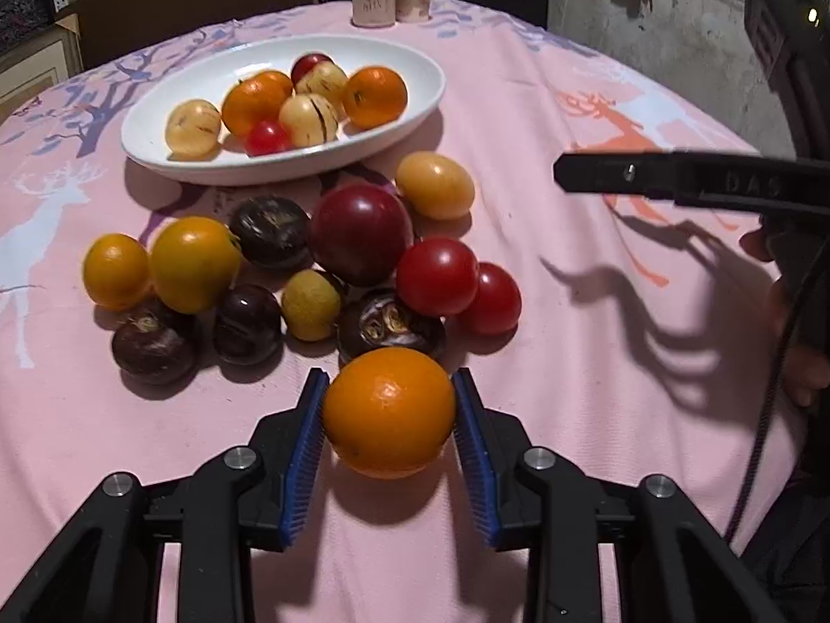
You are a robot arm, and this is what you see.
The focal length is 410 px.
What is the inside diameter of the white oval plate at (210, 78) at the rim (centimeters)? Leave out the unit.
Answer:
24.9
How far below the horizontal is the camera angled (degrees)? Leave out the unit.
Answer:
52
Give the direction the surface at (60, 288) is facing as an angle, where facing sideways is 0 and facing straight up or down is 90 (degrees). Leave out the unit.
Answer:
90
